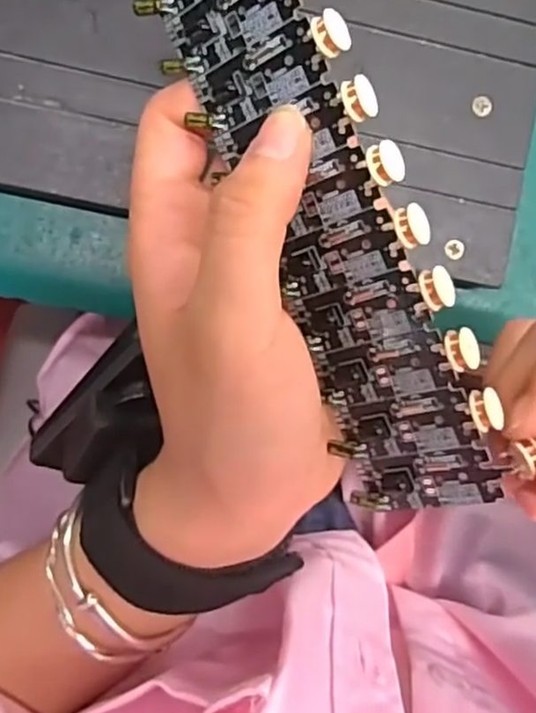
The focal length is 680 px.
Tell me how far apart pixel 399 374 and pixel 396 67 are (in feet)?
0.407

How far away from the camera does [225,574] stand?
0.684 ft

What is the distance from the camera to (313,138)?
159 mm

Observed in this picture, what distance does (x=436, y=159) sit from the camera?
241 mm

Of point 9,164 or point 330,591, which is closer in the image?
point 9,164

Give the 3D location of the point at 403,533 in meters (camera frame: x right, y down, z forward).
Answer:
(0.066, 0.084, 0.351)

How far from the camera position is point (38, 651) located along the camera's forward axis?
0.254 metres

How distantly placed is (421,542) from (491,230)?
18.9cm

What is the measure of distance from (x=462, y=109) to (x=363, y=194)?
107 mm

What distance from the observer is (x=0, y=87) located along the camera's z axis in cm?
21.9

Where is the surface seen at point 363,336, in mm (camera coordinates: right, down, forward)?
(24, -6, 176)

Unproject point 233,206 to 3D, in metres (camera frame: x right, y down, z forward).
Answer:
(-0.008, -0.034, 0.149)

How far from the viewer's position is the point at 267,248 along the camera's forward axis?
152 millimetres

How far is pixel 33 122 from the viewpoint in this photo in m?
0.222

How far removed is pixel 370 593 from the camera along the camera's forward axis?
26.6 cm

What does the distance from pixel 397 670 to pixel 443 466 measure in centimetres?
10.9

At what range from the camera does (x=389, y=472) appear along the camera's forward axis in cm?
18.8

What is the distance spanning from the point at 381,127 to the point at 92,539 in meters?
0.165

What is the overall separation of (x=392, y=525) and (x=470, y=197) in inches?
7.24
